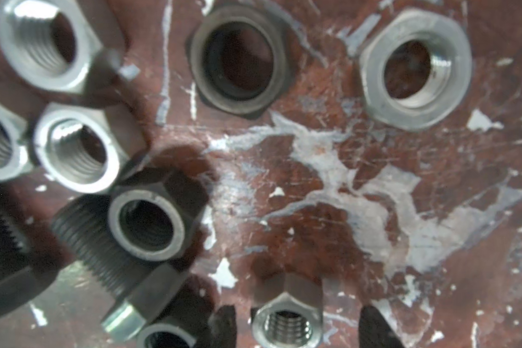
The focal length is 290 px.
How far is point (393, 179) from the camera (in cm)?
8.8
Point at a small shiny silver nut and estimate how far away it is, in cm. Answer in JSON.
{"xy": [415, 113], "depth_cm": 6.9}
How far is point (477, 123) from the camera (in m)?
0.080
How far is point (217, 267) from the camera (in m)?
0.102
